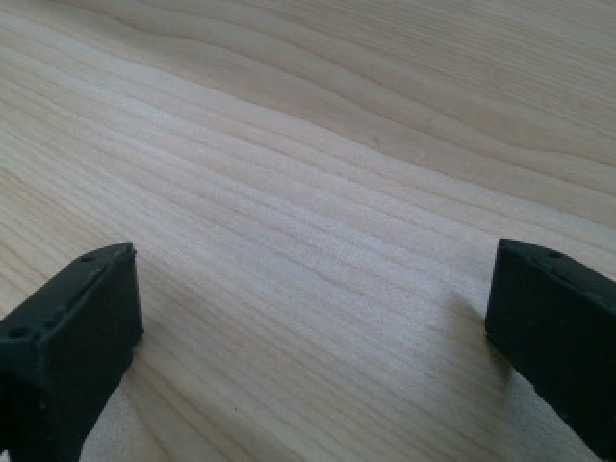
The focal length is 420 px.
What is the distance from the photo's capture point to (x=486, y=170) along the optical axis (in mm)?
129

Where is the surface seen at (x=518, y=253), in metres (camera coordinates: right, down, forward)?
(0.039, 0.004, 0.080)

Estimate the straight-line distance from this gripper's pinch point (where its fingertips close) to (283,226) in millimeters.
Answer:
11

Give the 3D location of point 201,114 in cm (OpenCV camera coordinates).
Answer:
(-3.5, -3.7, 13.2)

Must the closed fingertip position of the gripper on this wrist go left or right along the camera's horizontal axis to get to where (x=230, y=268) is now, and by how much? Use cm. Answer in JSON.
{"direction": "left", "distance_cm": 2.1}

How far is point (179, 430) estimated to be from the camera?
0.089 metres

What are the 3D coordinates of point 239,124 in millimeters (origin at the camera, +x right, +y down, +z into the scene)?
(-22, -34, 131)

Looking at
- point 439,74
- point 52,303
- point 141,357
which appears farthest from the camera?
point 439,74

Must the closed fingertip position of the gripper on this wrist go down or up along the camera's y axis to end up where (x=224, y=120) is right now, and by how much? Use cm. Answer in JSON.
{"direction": "up", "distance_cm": 4.2}

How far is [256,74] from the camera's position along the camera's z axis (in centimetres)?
14.2

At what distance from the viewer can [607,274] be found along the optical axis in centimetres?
11.5

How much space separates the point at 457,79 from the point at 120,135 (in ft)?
0.373

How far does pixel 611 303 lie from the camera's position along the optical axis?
64mm

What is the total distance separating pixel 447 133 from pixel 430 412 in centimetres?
8.3

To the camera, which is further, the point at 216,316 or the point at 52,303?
the point at 216,316

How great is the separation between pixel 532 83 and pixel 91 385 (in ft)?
0.521

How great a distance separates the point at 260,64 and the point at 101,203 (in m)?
0.072

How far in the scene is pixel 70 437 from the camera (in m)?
0.059

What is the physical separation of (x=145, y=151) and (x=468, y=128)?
0.102 metres

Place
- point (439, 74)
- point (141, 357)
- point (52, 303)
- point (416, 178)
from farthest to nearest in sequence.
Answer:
point (439, 74)
point (416, 178)
point (141, 357)
point (52, 303)

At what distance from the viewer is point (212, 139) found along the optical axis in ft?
0.419

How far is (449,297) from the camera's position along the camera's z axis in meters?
0.109

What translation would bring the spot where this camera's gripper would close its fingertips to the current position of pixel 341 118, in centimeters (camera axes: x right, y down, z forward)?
(1.0, -4.3, 2.3)

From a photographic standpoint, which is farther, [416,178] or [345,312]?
[416,178]

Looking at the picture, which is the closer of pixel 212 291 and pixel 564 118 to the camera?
pixel 212 291

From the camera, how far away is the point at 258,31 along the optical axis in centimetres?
15.3

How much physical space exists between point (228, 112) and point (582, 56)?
0.129 metres
